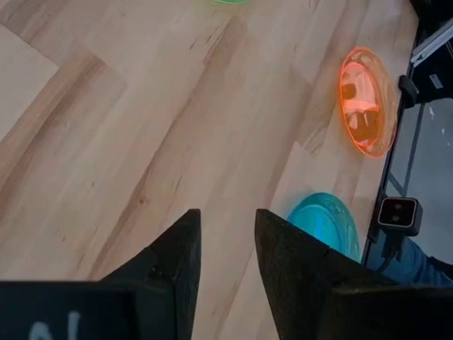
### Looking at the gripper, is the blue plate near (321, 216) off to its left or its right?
Confirmed: right.

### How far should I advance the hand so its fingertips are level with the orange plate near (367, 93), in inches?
14.7 in from the fingertips.

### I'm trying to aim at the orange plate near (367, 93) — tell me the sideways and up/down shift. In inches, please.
The offset is 9.1 in to the right and 0.5 in up.

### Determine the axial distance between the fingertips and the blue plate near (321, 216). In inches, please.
Approx. 9.0 in.

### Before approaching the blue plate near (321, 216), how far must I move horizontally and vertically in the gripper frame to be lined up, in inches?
To line the gripper up with the blue plate near (321, 216) in its own frame, it should move 5.0 in to the right and 4.6 in down.

